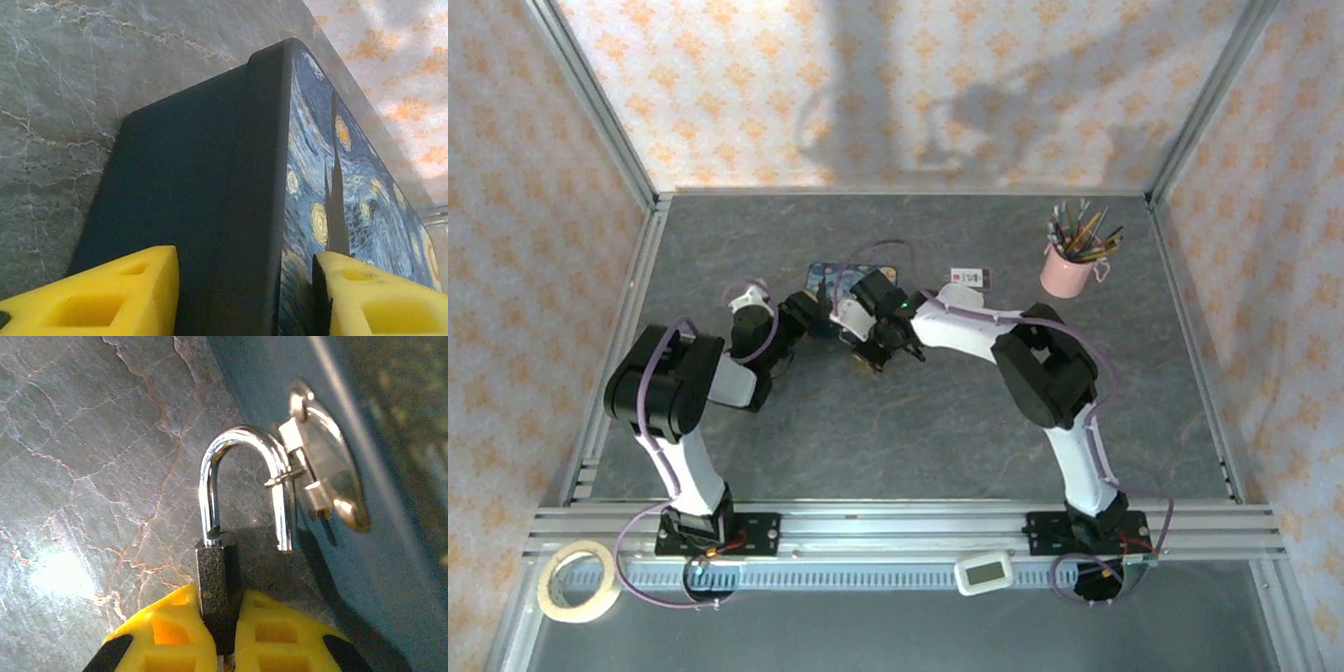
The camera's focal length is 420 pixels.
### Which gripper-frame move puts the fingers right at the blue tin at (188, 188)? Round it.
Left: 2 centimeters / up: 1 centimeter / forward: 3 centimeters.

